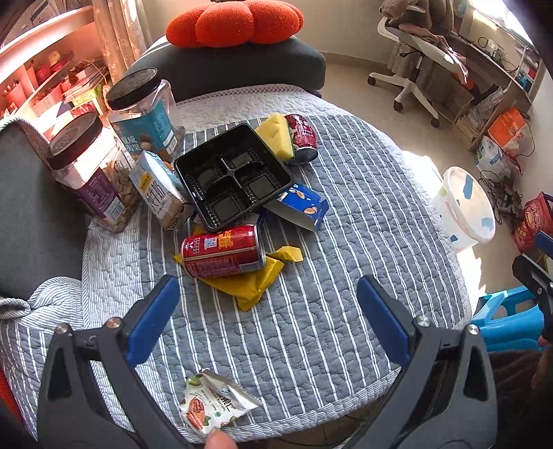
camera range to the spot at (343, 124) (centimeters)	38.9
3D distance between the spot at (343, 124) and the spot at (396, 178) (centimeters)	15.5
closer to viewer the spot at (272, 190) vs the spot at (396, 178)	spot at (272, 190)
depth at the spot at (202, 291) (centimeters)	23.7
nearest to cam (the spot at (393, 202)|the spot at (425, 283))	spot at (425, 283)
